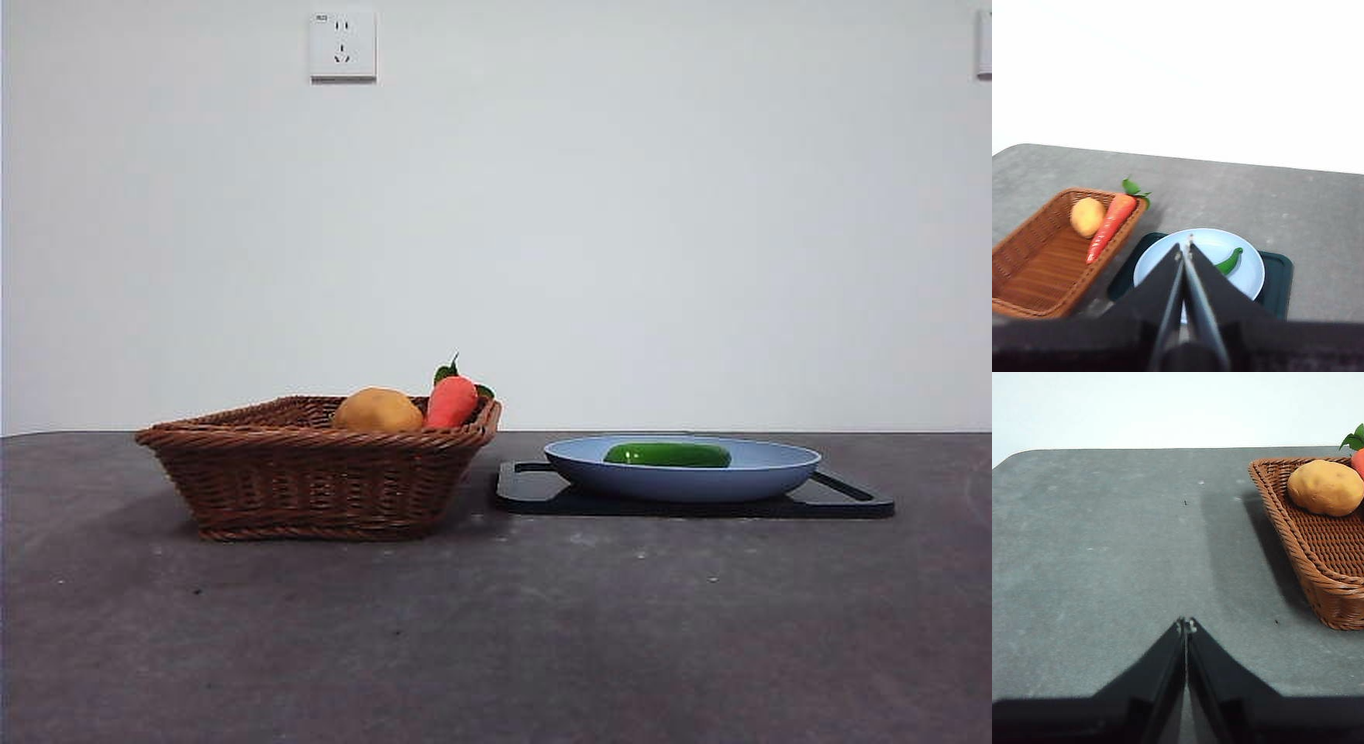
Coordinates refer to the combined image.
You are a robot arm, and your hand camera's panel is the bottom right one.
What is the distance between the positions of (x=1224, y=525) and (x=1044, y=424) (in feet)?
1.67

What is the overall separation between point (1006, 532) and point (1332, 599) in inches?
14.74

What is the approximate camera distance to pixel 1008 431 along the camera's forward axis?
0.75 meters

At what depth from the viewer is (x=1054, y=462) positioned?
0.67 m

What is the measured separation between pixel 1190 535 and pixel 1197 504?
9.0 cm

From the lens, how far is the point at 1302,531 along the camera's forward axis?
0.40 meters

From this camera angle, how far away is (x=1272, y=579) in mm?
350

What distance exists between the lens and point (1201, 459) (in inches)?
26.51

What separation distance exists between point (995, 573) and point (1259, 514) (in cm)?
32.2

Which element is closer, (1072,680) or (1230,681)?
(1230,681)

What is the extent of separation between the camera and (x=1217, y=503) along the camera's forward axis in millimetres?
503

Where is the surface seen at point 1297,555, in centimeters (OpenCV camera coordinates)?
(9.4, -0.2, 27.4)

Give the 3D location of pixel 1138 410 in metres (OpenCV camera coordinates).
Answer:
(-0.082, -0.302, 0.729)

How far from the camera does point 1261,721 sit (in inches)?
2.06

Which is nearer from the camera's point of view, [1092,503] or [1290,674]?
[1290,674]

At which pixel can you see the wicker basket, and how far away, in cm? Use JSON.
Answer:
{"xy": [1336, 596], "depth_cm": 24.3}

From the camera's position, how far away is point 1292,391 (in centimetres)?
70.6

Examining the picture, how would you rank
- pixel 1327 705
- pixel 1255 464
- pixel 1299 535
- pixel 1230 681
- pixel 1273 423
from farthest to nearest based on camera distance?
pixel 1273 423 → pixel 1255 464 → pixel 1299 535 → pixel 1230 681 → pixel 1327 705
